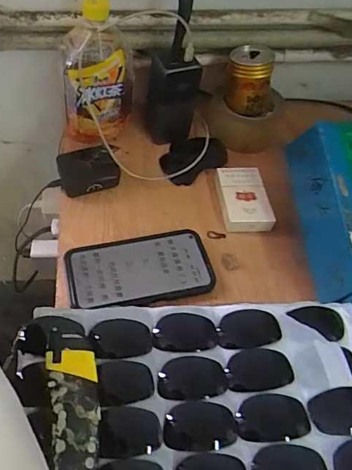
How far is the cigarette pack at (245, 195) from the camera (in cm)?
55.3
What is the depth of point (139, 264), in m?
0.486
